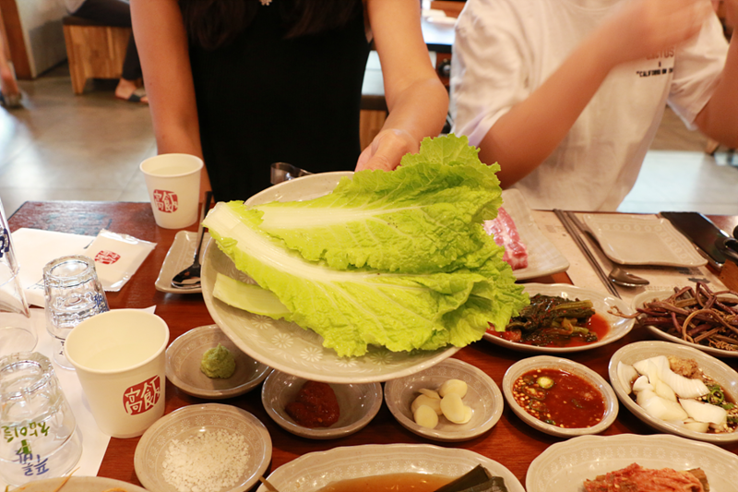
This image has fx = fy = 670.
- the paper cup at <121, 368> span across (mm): 67
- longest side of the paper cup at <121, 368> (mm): 96
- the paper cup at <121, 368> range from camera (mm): 478
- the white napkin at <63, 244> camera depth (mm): 721
